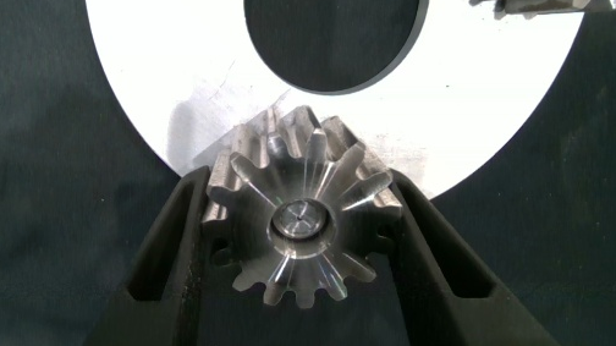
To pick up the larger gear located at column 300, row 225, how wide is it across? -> approx. 0.048 metres
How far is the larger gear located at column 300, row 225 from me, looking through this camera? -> approx. 0.103 metres
